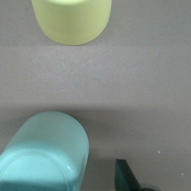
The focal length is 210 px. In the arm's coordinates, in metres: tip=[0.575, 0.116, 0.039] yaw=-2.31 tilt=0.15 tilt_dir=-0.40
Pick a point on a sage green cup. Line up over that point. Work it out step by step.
Sage green cup: at (40, 162)
Spot straight below the gripper: (56, 164)
Error right in the image ≈ -0.003 m
Error up in the image ≈ 0.017 m
Image right, in the arm's axes = (cos(yaw), sin(yaw)) = (cos(-2.31), sin(-2.31)) = (-0.674, -0.739)
Image up, in the arm's axes = (-sin(yaw), cos(yaw)) = (0.739, -0.674)
Move = error right × image right + error up × image up = -0.003 × (-0.674, -0.739) + 0.017 × (0.739, -0.674) = (0.015, -0.009) m
Target = tip + move = (0.575, 0.116) + (0.015, -0.009) = (0.590, 0.107) m
Length of the move = √(0.015² + (-0.009)²) = 0.017 m
Lined up before moving (within 0.02 m)? 0.017 < 0.02, so yes
